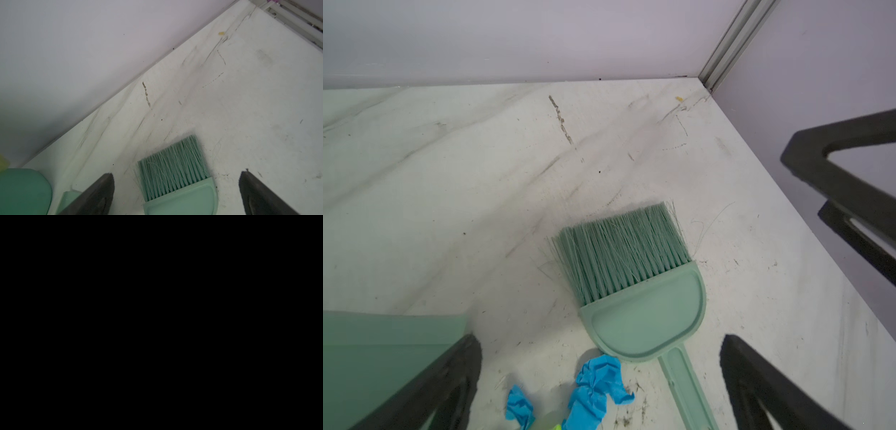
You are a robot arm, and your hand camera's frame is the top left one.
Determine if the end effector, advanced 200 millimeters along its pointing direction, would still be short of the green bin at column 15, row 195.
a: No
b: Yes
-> a
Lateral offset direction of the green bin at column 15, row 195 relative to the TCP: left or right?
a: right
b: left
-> b
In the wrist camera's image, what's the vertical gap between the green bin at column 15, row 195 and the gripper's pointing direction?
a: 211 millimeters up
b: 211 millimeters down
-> b
